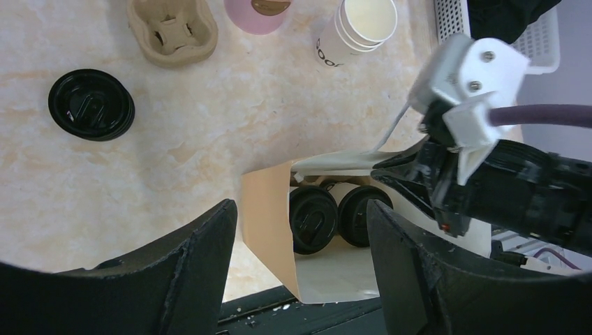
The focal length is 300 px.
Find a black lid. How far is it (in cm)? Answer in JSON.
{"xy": [91, 102], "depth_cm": 39.8}
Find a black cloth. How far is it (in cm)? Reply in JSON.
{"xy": [500, 17], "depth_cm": 62.1}
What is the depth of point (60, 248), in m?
0.407
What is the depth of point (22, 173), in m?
0.397
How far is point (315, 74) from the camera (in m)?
0.554
